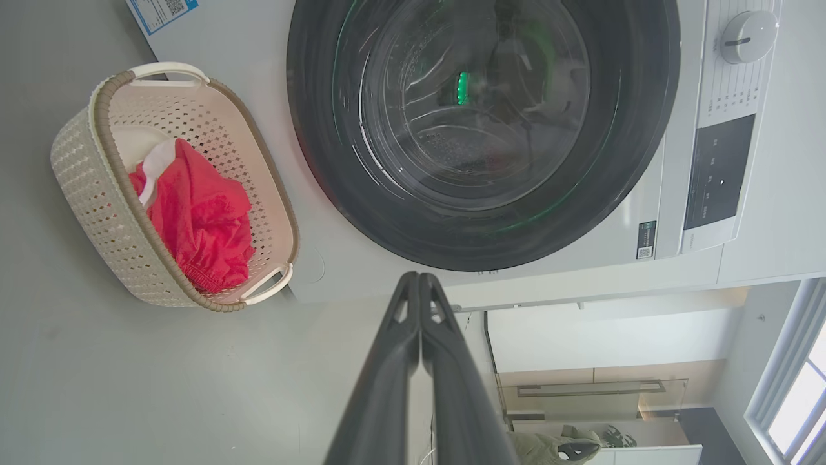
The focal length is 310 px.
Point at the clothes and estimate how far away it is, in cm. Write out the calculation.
Pixel: (200, 220)
Opposite edges: (162, 145), (242, 283)
Apparent size = √((242 − 162)² + (283 − 145)²) = 160 px
Real size ≈ 21.3 cm
Depth = focal length × real size / apparent size = 310 × 21.3 / 160 = 41.3 cm
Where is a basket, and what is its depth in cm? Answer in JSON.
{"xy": [96, 193], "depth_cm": 25.6}
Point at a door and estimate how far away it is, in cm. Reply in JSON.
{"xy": [632, 128], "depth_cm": 35.0}
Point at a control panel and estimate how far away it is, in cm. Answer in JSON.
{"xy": [717, 174], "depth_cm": 37.1}
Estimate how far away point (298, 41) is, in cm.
34.6
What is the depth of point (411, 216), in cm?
43.6
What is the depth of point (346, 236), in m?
0.516
